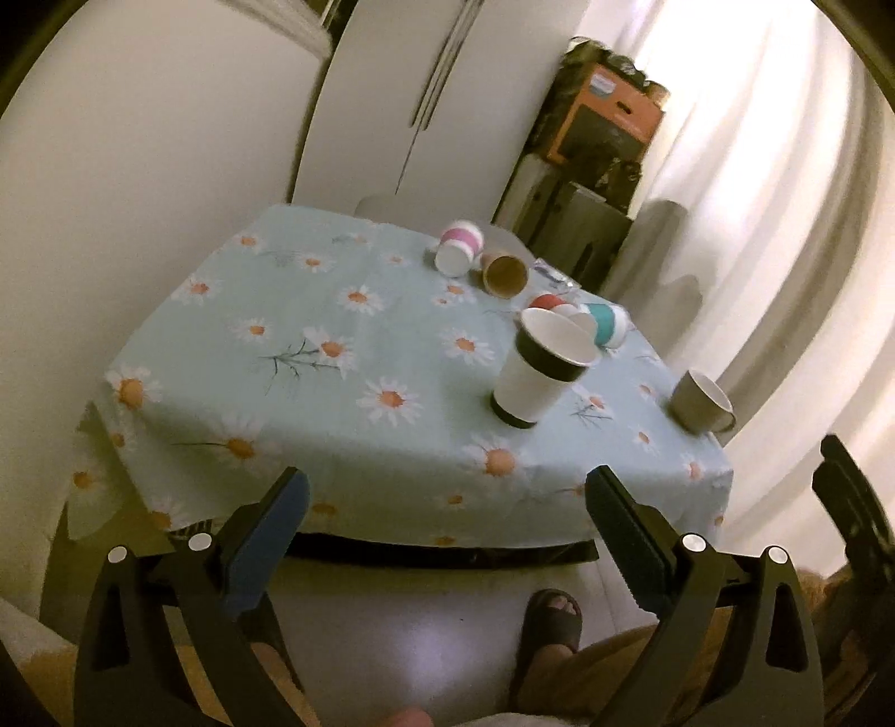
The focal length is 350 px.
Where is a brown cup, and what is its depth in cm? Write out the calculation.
Pixel: (505, 274)
Endpoints: (481, 277), (528, 277)
Span in the image = 528 - 481 = 47 px
Physical span ≈ 7.2 cm
Depth = focal length · physical span / span in the image = 350 · 7.2 / 47 = 53.6 cm
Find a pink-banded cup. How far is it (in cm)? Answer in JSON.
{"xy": [459, 249], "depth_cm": 48.9}
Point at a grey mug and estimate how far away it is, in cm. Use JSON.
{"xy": [702, 402], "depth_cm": 39.7}
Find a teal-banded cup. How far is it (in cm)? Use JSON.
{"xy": [607, 325], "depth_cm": 47.8}
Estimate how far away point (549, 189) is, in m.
1.24
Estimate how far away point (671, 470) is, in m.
0.34
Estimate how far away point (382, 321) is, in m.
0.36
